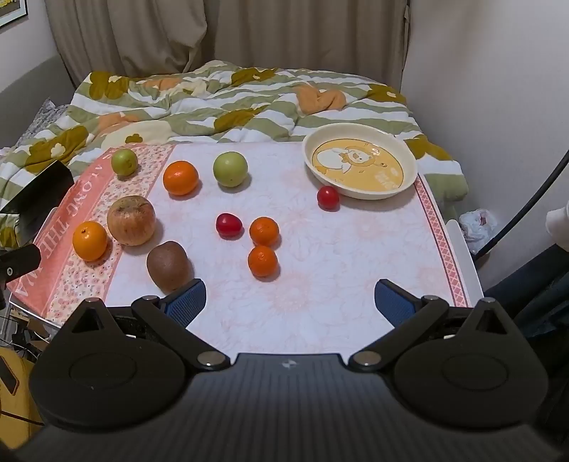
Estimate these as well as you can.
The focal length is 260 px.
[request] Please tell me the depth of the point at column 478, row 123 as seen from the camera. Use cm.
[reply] about 72.2 centimetres
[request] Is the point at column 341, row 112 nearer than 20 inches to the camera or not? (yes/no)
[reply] no
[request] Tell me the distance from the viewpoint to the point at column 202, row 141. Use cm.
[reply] about 81.8 centimetres
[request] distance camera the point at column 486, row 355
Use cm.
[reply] about 4.5 centimetres
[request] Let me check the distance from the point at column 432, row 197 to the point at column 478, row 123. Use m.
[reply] about 0.627 metres
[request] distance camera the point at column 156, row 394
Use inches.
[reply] about 1.6 inches
